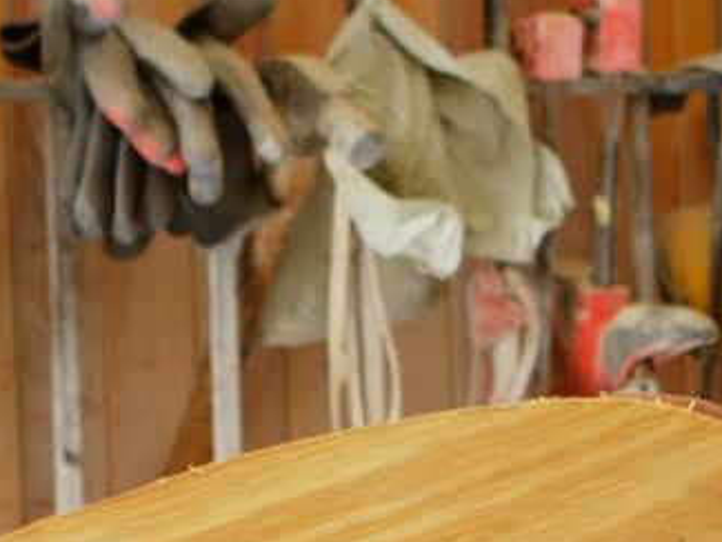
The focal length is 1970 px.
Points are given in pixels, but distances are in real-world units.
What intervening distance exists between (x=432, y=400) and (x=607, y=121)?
1.57 feet

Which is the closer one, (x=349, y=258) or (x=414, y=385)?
(x=349, y=258)

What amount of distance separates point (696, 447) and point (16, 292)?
1392 millimetres

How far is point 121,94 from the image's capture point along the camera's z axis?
1.94m

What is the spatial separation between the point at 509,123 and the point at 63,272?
51 centimetres

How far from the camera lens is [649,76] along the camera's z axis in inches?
92.5

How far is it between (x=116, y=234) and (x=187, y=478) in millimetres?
1027

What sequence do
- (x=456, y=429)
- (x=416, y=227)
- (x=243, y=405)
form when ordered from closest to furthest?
(x=456, y=429) → (x=416, y=227) → (x=243, y=405)

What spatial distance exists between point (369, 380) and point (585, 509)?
3.71ft

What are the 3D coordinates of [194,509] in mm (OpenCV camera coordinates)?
(-85, 122, 1008)

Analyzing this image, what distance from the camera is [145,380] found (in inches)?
94.7

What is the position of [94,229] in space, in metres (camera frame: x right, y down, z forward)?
(-0.27, -0.04, 2.00)

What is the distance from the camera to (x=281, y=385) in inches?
98.0

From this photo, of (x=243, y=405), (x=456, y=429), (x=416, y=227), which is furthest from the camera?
(x=243, y=405)

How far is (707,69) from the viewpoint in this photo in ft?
7.67

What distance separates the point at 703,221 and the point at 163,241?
26.1 inches

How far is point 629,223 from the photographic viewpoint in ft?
8.47

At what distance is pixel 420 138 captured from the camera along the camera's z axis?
2.15 m

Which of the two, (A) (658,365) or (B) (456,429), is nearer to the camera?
(B) (456,429)

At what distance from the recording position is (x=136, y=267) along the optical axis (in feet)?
7.86

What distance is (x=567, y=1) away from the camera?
266cm

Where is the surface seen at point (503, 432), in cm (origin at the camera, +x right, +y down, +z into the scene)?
(8, 9, 106)

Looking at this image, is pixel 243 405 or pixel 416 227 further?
pixel 243 405
